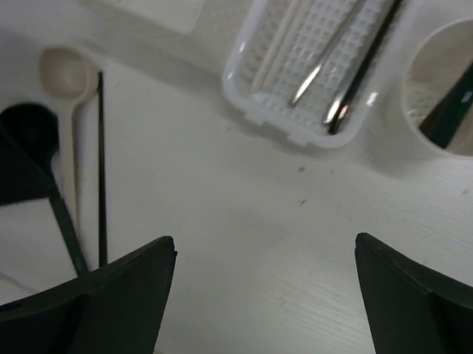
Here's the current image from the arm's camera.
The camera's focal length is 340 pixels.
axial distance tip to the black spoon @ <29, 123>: 6 inches.
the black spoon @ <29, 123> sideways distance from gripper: 8 inches to the left.
